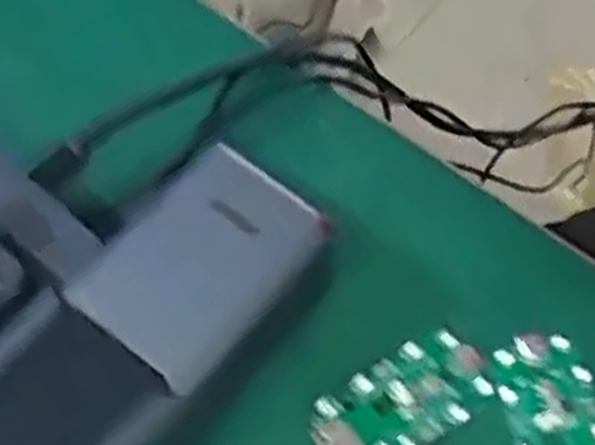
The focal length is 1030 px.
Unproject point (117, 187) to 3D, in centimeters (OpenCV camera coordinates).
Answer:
(-6.6, -1.3, 39.0)

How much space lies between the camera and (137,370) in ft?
1.037

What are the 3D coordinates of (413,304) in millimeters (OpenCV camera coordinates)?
(43, 30, 375)

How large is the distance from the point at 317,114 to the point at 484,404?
135mm

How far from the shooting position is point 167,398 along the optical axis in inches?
12.42

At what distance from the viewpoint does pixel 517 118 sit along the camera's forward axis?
114.1 centimetres

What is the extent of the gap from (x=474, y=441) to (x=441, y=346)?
0.036 metres

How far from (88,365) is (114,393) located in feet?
0.041

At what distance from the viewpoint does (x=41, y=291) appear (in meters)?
0.330

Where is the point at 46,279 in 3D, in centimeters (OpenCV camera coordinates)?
(-7.8, 1.8, 33.3)

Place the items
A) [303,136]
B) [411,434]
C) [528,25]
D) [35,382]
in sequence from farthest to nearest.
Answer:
[528,25], [303,136], [411,434], [35,382]

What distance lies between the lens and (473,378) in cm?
36.1

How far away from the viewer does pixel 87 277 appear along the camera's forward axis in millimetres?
332

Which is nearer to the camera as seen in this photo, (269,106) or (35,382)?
(35,382)

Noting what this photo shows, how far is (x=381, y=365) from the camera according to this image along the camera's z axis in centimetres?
36.4

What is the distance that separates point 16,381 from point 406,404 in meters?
0.128

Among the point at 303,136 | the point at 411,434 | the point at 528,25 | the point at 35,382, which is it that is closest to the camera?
the point at 35,382

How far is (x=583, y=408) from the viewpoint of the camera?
35.3 centimetres

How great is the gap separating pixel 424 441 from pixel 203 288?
3.69 inches

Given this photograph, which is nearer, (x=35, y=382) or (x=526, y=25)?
(x=35, y=382)

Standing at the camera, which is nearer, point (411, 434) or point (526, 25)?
point (411, 434)

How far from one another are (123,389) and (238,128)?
0.127m

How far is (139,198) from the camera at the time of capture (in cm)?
39.1
